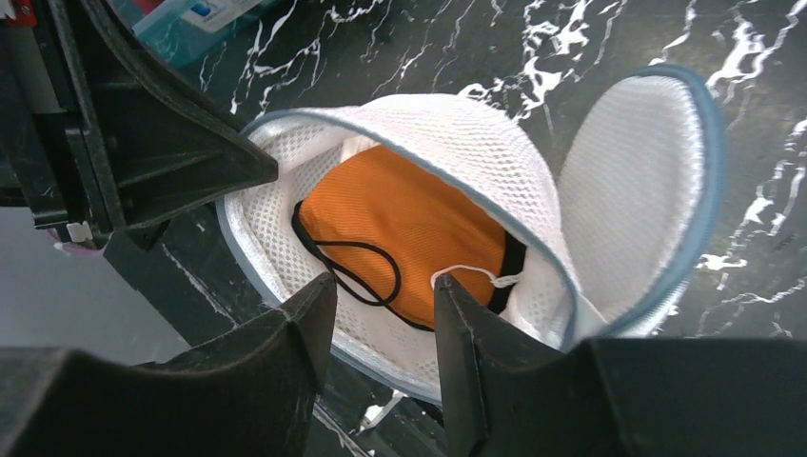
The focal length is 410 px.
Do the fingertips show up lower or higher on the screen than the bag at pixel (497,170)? lower
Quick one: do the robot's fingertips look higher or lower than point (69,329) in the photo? higher
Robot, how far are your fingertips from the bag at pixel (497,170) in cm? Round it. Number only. 7
